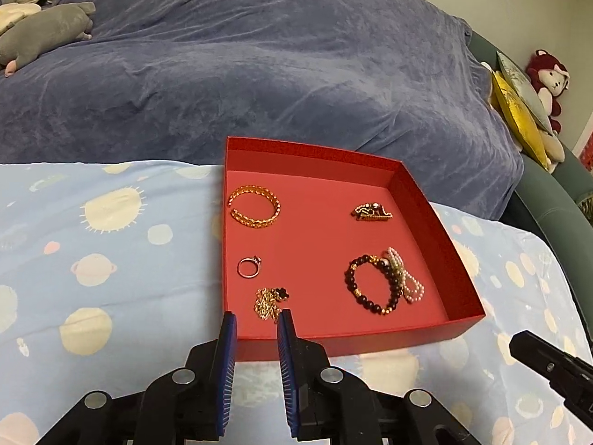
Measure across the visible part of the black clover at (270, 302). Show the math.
Real size ~ 2.8 cm
Edges: (269, 320), (272, 288)
Size in pixels = sqrt((272 - 269)**2 + (320 - 288)**2) = 32 px
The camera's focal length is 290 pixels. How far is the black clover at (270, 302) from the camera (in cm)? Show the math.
Depth = focal length * real size / size in pixels = 290 * 2.8 / 32 = 25.4 cm
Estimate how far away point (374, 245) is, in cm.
31.0
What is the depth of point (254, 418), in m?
0.181
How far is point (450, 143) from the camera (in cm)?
74.2
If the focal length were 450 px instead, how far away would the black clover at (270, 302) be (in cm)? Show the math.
Depth = focal length * real size / size in pixels = 450 * 2.8 / 32 = 39.4 cm
